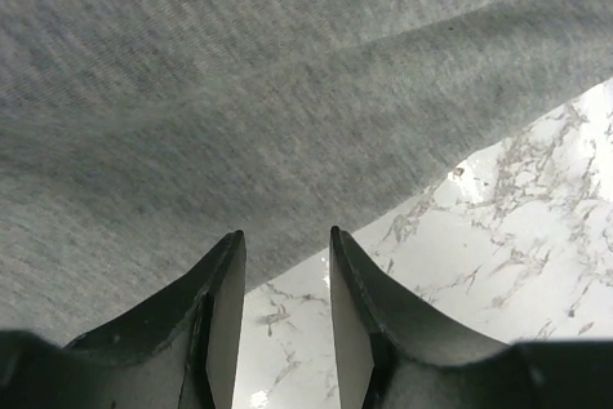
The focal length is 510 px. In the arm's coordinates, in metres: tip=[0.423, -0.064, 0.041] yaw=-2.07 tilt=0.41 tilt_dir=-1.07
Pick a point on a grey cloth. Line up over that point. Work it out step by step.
Grey cloth: pixel (137, 62)
Where the gripper would land: (271, 203)
Error right in the picture ≈ -0.033 m
Error up in the picture ≈ 0.058 m
Picture right, in the arm's axes = (cos(yaw), sin(yaw)) = (cos(-2.07), sin(-2.07)) = (-0.479, -0.878)
Picture up, in the arm's axes = (-sin(yaw), cos(yaw)) = (0.878, -0.479)
Move = error right × picture right + error up × picture up = -0.033 × (-0.479, -0.878) + 0.058 × (0.878, -0.479) = (0.067, 0.001) m
New position = tip + move = (0.423, -0.064) + (0.067, 0.001) = (0.490, -0.063) m
Length of the move = √(0.067² + 0.001²) = 0.067 m
Lined up before moving (within 0.02 m)? 0.067 ≥ 0.02, so no
